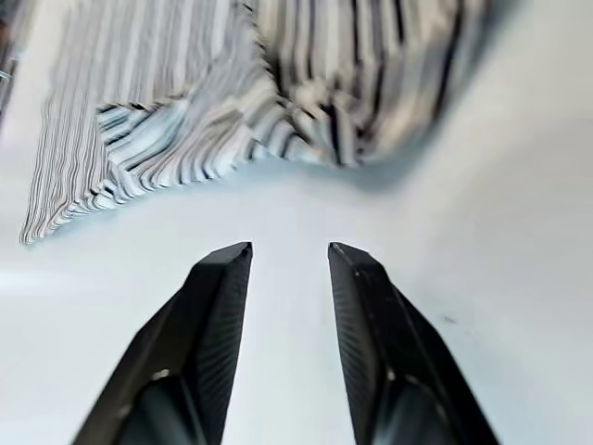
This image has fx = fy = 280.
I want to know how far the surface at x=380, y=207 is from the camera. Answer in metres. Reply in plain English. -> The depth of the surface at x=380, y=207 is 0.123 meters.
What's the depth to the surface at x=207, y=259? Answer in metres. Reply in plain English. -> The camera depth at the surface at x=207, y=259 is 0.077 meters.
Compute the depth of the surface at x=200, y=263 in camera coordinates. Answer in metres. Reply in plain English. -> The range from the camera to the surface at x=200, y=263 is 0.075 meters.
The surface at x=207, y=259 to the surface at x=343, y=340, how far? Answer in metres. Reply in plain English. -> The surface at x=207, y=259 and the surface at x=343, y=340 sit about 0.043 meters from each other.
